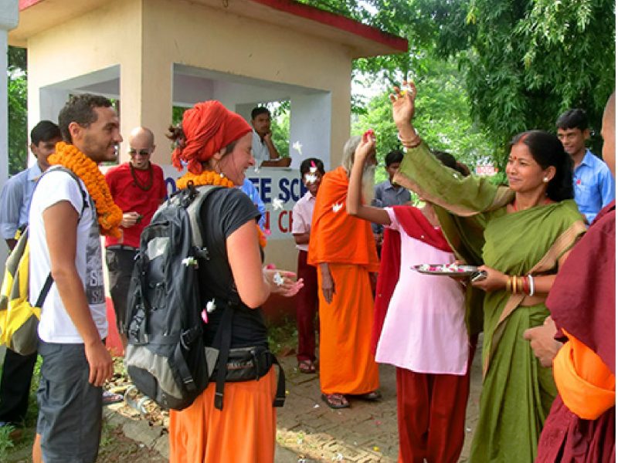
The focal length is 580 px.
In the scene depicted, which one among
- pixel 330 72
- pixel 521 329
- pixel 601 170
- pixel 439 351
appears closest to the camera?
pixel 521 329

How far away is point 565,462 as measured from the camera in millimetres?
1654

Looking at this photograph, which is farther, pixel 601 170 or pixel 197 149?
pixel 601 170

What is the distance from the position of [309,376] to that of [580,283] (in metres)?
3.97

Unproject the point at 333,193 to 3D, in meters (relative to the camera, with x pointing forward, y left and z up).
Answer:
(4.32, -0.18, 0.29)

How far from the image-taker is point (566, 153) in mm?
2760

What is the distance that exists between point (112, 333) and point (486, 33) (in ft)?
20.3

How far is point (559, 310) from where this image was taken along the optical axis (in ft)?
4.79

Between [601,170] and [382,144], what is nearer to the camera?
[601,170]

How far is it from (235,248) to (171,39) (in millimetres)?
4103

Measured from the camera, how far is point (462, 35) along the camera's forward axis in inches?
342

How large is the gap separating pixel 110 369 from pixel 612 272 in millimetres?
1841

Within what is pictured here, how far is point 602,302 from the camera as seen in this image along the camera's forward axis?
4.56ft

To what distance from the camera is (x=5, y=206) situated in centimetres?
424

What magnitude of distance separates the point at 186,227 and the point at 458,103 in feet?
56.7

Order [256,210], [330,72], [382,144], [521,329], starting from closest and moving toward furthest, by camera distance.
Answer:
[256,210] → [521,329] → [330,72] → [382,144]

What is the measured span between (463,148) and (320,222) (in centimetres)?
1408

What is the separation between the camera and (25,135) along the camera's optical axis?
14578 mm

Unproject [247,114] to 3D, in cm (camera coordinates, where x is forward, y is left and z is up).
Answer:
(842, 89, 170)

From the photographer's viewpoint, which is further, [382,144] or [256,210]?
[382,144]

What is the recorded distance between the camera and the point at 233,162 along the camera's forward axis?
2.26m

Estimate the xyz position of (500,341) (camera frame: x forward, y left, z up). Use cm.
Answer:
(277, -91, -53)

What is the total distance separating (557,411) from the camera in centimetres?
177
